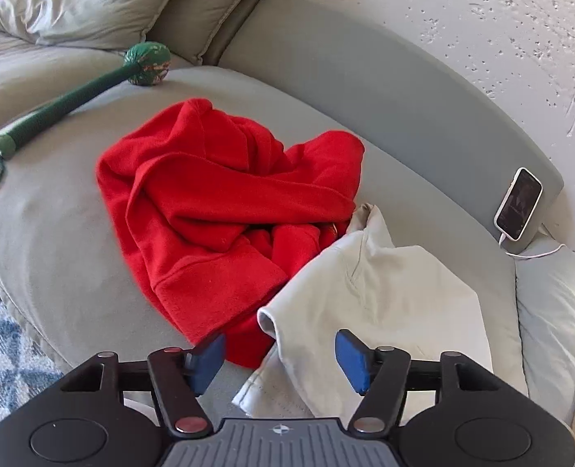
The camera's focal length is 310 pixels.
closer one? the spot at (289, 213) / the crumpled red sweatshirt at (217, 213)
The crumpled red sweatshirt at (217, 213).

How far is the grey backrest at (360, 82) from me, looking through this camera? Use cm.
59.4cm.

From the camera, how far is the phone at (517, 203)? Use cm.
53.7cm.

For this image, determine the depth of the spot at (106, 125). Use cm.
28.6cm.

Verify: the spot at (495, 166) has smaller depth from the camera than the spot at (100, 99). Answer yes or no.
No.

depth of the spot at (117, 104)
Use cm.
33.4cm.

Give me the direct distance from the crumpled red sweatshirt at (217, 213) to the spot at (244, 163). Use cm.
5.9cm.

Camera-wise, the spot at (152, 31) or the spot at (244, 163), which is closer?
The spot at (244, 163).

